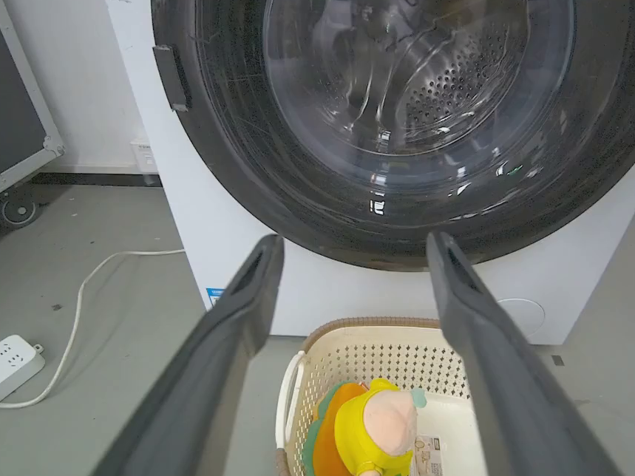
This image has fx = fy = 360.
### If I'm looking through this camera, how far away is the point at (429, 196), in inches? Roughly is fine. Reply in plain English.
The z-distance from the camera to the point at (429, 196) is 17 in.

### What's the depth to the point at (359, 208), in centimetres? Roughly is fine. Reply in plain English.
In this image, the depth of the point at (359, 208) is roughly 43 cm.

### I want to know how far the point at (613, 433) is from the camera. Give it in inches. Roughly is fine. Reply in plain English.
The point at (613, 433) lies at roughly 19 in from the camera.

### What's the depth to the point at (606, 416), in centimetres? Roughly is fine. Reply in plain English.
From the lens, the point at (606, 416) is about 51 cm away.

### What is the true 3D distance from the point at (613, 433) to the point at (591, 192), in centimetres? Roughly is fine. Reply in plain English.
From the point at (613, 433) to the point at (591, 192) it is 40 cm.

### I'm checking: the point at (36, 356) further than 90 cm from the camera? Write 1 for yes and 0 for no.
0

